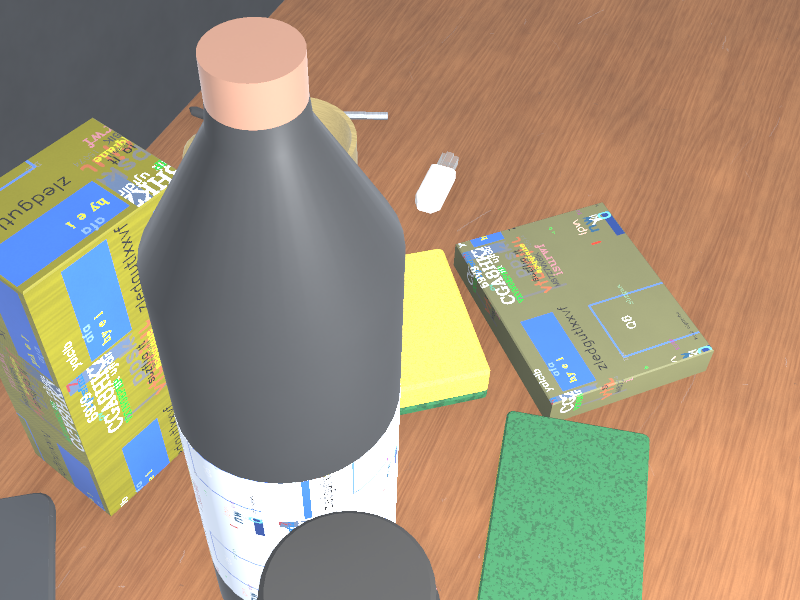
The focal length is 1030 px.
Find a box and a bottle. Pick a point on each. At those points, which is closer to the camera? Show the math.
Box: pixel (84, 313), depth ~ 43.2 cm
Bottle: pixel (274, 307), depth ~ 30.6 cm
Comparison: 30.6 < 43.2
Closer to the camera: bottle
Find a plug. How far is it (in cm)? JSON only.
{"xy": [437, 184], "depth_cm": 68.1}
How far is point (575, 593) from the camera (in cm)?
47.5
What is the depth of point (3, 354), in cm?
47.0
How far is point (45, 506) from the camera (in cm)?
52.5
